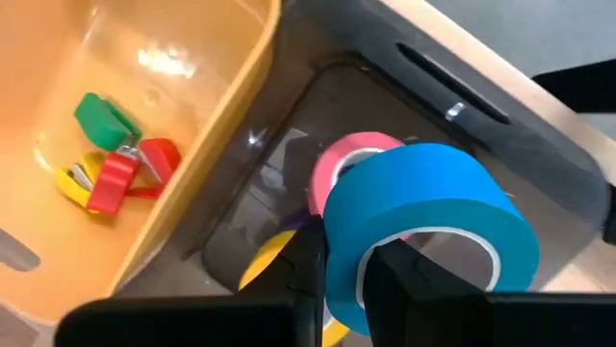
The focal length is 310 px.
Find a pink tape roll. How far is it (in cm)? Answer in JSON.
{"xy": [358, 146], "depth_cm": 16.0}
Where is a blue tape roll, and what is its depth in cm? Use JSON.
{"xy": [420, 188], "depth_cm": 7.7}
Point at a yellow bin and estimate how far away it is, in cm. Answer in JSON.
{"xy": [171, 57], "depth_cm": 19.6}
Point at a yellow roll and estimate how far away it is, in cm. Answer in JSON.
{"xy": [334, 331], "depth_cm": 16.3}
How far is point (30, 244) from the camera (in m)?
0.174
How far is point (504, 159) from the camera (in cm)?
17.2
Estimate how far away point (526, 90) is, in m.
0.175
